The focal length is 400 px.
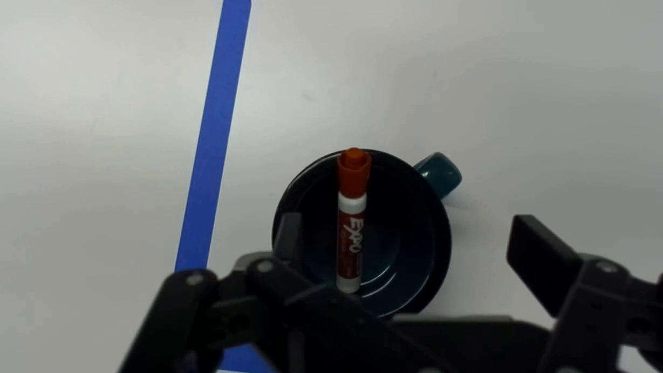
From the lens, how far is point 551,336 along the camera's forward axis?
80 millimetres

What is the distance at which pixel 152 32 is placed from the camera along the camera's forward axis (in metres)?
0.325

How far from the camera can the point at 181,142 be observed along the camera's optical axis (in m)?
0.317

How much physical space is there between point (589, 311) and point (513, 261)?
7.0 centimetres

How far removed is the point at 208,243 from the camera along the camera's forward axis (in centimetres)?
31.0

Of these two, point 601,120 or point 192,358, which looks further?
point 601,120

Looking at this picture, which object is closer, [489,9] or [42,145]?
[42,145]

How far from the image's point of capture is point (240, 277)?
0.118 metres

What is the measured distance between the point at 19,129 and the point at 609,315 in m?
0.388

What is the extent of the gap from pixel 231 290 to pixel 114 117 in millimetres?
264

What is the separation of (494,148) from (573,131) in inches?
2.73

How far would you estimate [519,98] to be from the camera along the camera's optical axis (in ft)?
1.097

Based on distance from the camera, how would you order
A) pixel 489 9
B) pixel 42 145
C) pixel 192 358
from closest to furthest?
pixel 192 358 < pixel 42 145 < pixel 489 9

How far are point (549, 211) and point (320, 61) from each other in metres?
0.226

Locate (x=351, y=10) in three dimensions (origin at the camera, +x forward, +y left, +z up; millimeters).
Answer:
(335, -17, 149)

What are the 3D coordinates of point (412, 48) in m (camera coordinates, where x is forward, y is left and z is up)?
(0.335, -0.068, 0.116)

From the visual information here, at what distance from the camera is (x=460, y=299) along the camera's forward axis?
31.6 cm

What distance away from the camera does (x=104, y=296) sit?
30.3 centimetres

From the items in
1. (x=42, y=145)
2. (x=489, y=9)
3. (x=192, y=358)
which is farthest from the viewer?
(x=489, y=9)

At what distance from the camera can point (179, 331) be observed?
8.9cm

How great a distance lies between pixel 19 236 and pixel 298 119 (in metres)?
0.234

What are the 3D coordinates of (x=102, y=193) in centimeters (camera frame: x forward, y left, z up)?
(31.0, 18.0, -0.6)

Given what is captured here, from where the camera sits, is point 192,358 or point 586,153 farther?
point 586,153
